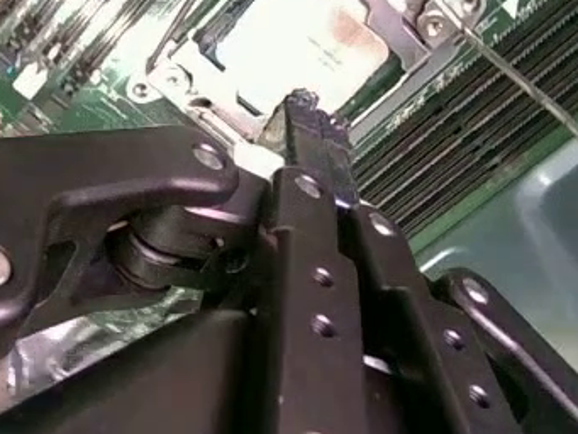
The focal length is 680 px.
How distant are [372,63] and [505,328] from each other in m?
0.118

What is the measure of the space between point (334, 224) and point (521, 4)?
13.7 centimetres

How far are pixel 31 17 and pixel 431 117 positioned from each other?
0.436 ft

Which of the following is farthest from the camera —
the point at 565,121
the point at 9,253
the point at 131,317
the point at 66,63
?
the point at 131,317

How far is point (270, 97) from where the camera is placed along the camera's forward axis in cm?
21.6

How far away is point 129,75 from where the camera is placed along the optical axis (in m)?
0.217

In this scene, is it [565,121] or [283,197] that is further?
[565,121]

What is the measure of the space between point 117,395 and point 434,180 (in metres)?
0.190

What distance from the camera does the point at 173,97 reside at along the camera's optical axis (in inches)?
8.60

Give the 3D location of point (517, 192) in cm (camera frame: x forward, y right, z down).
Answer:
(24.3, 8.1, -0.9)

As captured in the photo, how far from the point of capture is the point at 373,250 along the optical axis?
0.114 m

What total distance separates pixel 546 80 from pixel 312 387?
0.182m

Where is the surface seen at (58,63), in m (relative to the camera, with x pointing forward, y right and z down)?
(0.208, -0.073, -0.049)

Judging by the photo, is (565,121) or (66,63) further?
(565,121)

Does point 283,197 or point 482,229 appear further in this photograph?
point 482,229

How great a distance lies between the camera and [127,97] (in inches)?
8.77

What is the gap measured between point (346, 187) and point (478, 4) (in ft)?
0.354

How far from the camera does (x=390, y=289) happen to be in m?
0.104

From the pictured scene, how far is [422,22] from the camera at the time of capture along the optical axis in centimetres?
20.6

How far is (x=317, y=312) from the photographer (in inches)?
3.35

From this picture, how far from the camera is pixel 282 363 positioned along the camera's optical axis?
7.4cm

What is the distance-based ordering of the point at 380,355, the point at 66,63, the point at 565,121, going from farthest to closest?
1. the point at 565,121
2. the point at 66,63
3. the point at 380,355

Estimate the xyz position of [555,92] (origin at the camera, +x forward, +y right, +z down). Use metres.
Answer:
(0.225, 0.087, -0.041)
